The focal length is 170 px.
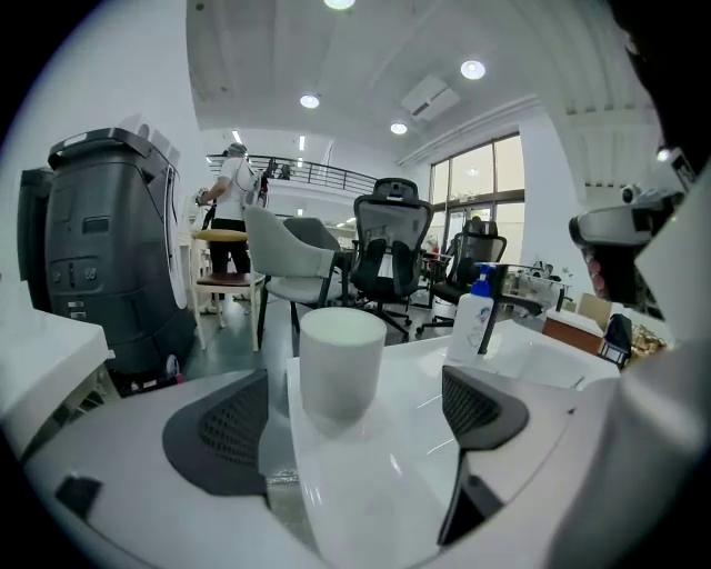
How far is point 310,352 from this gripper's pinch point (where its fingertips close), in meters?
0.065

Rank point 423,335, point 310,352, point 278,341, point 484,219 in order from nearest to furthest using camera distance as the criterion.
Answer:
point 310,352
point 278,341
point 423,335
point 484,219

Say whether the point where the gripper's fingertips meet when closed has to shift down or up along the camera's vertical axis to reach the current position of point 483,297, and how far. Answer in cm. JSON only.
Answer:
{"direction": "up", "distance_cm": 3.6}

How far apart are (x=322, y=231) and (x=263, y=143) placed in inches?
288.40

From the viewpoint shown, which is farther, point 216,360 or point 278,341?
point 278,341

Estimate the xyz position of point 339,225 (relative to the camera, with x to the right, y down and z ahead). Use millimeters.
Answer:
(-757, -2507, 6551)

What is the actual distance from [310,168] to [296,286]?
576.2 centimetres

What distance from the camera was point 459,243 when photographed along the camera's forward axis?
1509 mm

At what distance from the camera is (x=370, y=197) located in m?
0.986

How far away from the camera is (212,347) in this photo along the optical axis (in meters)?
0.800

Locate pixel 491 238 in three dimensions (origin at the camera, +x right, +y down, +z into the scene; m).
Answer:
(1.247, -0.456, 1.306)

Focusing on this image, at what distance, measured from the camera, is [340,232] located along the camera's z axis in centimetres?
649.4

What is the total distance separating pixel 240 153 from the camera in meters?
1.164

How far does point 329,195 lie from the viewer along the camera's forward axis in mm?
5039

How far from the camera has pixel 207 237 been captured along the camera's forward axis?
0.644 metres

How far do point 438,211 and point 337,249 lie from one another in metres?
5.216

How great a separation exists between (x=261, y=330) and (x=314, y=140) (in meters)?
6.825

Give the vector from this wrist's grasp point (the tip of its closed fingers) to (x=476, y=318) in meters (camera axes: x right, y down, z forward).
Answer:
(0.185, -0.002, 0.132)

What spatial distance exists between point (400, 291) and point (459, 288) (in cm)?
71.3

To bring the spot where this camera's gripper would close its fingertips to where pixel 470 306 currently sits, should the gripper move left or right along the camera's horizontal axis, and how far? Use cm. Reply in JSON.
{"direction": "right", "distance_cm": 17.6}

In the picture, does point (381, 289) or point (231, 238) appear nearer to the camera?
point (231, 238)

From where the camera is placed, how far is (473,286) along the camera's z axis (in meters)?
0.259

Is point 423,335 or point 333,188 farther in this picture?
point 333,188

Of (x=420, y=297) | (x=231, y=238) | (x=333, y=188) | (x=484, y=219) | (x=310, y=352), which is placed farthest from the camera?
(x=333, y=188)

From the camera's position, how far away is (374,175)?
17.796 feet

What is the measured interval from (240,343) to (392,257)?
1.135m

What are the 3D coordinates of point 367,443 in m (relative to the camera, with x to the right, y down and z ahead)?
(0.009, 0.156, 0.131)
